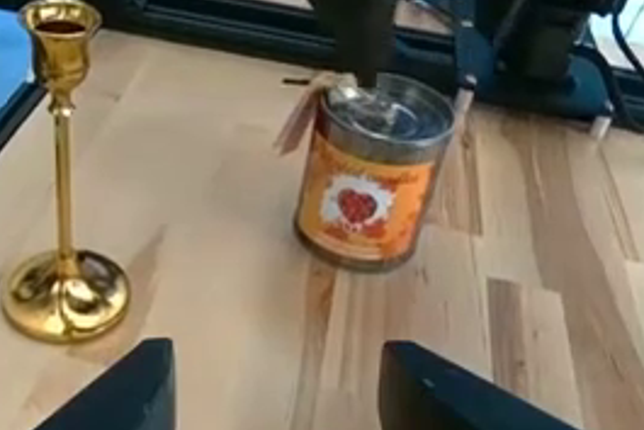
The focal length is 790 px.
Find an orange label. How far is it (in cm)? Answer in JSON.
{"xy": [360, 200], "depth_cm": 43.0}
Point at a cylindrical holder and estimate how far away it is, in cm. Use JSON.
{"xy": [69, 290], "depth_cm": 40.7}
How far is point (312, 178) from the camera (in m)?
0.45
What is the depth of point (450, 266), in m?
0.47
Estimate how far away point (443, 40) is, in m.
0.67
